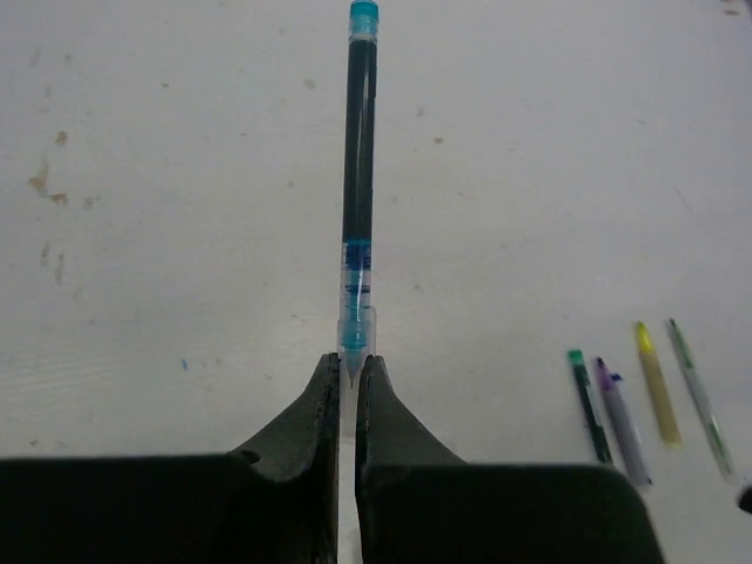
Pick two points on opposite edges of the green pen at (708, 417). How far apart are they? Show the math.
Actual size ≈ 14.2 cm
Edges: (671, 320), (731, 478)
Size in the image = √((731 - 671)² + (478 - 320)²) = 169 px
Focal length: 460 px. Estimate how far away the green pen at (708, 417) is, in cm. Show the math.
Depth = focal length · actual size / size in the image = 460 · 14.2 / 169 = 38.7 cm
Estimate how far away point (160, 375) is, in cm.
25.5
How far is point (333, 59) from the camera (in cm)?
34.7
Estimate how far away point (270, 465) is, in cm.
6.9
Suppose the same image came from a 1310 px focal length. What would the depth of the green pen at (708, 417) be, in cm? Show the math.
Depth = focal length · actual size / size in the image = 1310 · 14.2 / 169 = 110.1 cm
